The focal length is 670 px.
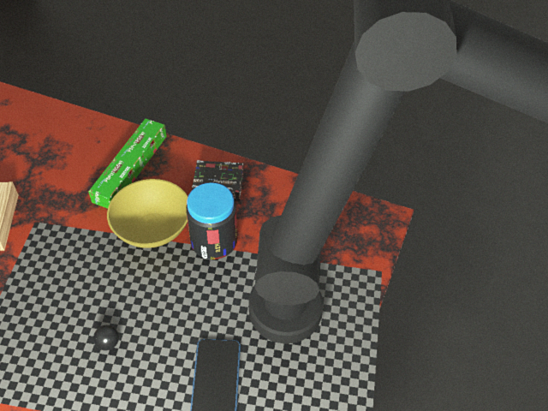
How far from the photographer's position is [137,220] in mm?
1202

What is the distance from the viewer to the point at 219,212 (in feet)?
3.518

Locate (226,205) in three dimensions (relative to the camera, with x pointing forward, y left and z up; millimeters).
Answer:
(1082, 77, 1)

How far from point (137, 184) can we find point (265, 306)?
337mm

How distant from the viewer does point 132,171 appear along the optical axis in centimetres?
124.7

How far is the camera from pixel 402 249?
1.991 meters

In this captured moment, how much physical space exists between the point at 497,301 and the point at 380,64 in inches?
56.07

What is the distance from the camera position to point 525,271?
195.1 cm

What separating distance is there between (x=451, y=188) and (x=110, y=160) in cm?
122.2

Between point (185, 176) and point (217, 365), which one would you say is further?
point (185, 176)

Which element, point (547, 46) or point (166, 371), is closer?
point (547, 46)

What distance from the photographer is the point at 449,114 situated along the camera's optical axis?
2351 mm

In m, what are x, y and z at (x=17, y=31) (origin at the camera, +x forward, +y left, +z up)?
(2.611, 1.020, 0.693)

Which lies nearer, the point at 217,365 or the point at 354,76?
the point at 354,76

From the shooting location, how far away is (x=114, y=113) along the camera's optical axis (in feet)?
7.644

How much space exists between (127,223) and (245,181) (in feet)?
0.781

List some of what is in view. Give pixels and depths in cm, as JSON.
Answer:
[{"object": "box", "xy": [220, 175], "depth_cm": 124.2}, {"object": "bowl", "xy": [148, 212], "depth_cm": 121.4}]

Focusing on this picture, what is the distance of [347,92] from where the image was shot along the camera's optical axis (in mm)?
690
